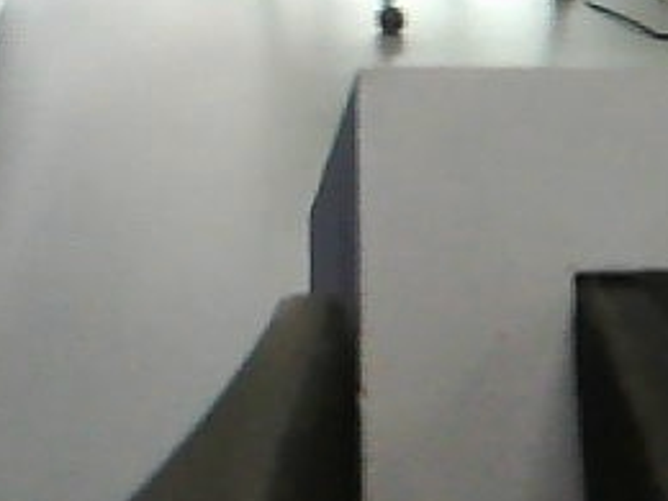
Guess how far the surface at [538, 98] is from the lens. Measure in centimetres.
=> It's 12.3 cm away.
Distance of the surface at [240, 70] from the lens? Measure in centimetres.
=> I'd estimate 233.7 cm.
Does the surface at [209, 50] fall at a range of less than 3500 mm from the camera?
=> Yes
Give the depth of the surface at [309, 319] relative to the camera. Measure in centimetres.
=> Close to 11.1 cm.
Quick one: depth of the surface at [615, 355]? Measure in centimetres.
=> 10.1 cm.
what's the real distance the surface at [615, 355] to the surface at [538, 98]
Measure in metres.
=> I get 0.032 m.
